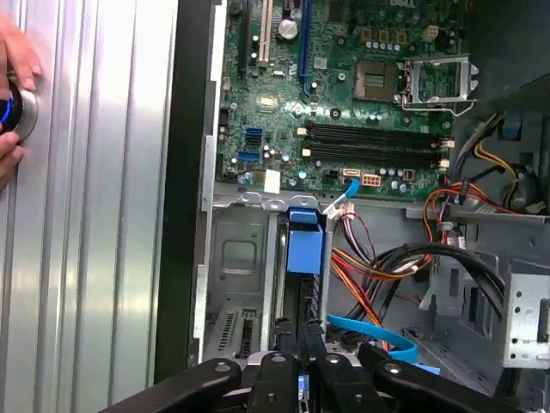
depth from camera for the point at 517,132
36.7 cm.

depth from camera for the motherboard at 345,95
35.0 cm.

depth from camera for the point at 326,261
22.2 cm.

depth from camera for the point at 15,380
36.1 cm.

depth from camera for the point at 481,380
27.8 cm.

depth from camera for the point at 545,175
36.0 cm.

